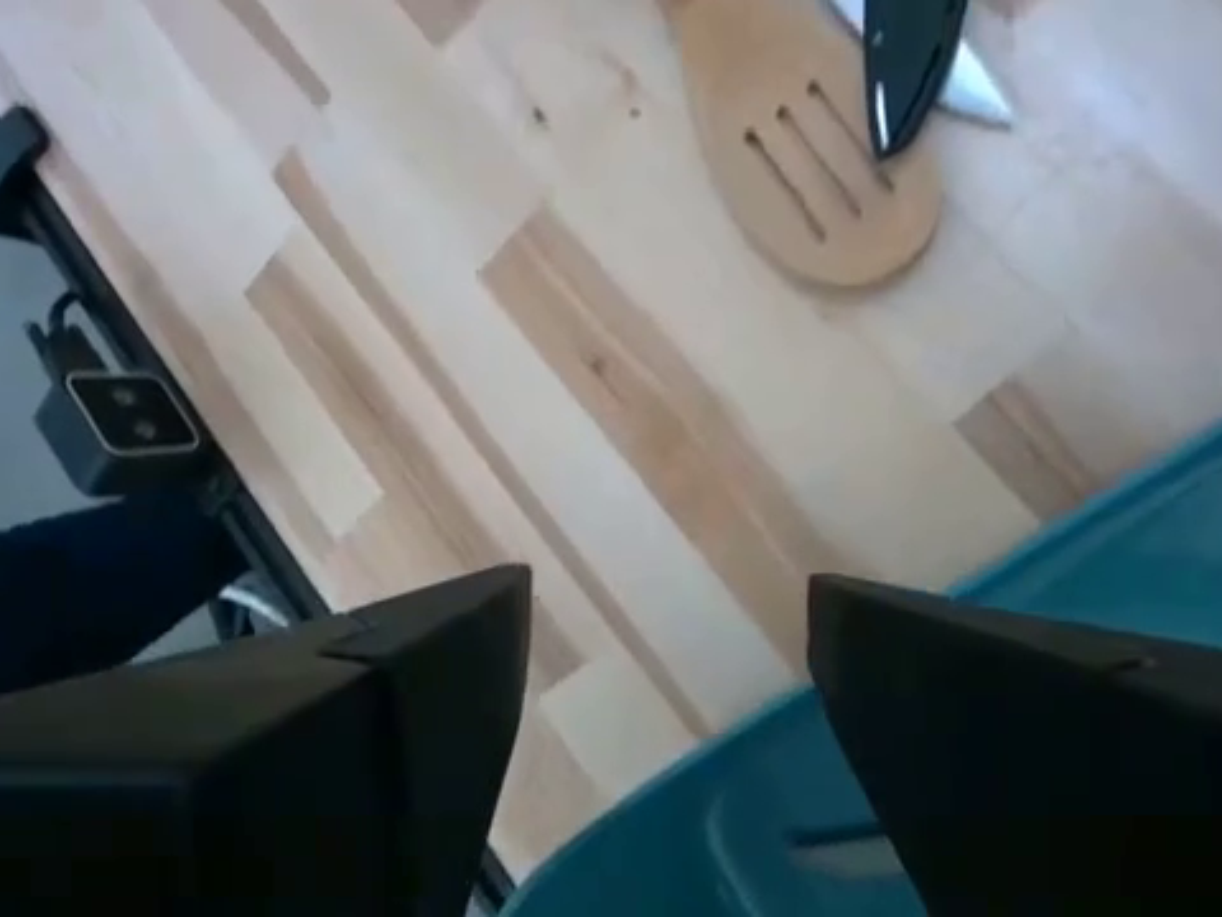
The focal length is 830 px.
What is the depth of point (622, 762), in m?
0.30
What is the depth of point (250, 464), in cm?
35.8
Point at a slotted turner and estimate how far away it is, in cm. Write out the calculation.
Pixel: (836, 212)
Edge pixels: (714, 179), (862, 80)
Apparent size = sqrt((862 - 714)^2 + (179 - 80)^2) = 178 px
Actual size ≈ 5.5 cm
Depth = focal length * actual size / apparent size = 830 * 5.5 / 178 = 25.6 cm
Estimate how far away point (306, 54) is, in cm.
33.7
